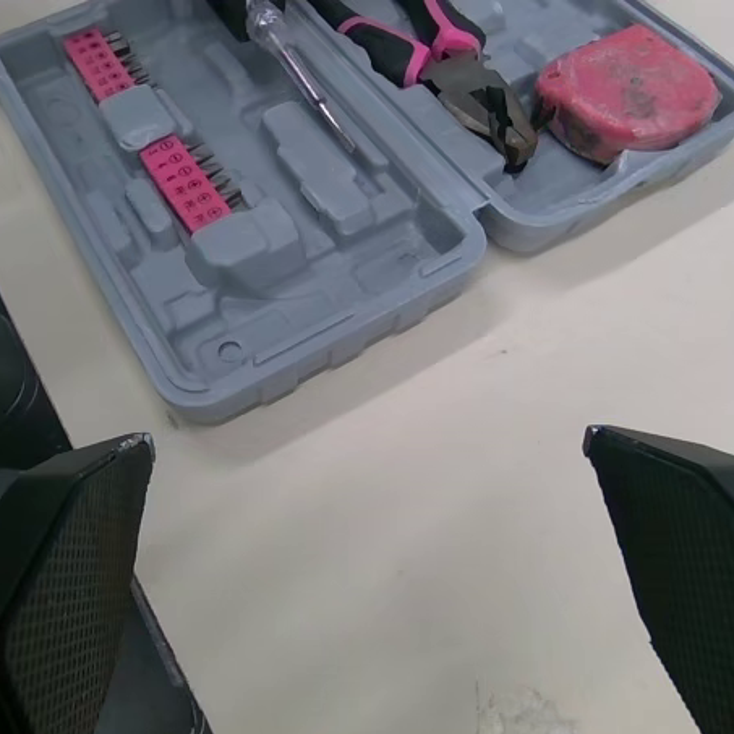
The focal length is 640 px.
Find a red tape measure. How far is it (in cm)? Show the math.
Position in the image: (626, 89)
Endpoints: (552, 131), (697, 63)
Span in the image = √((697 - 552)² + (131 - 63)²) = 160 px
Actual span ≈ 5.9 cm
Distance from the camera = focal length × actual span / span in the image = 640 × 5.9 / 160 = 23.6 cm
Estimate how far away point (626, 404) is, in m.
0.205
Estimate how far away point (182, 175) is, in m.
0.229
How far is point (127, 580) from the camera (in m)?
0.089
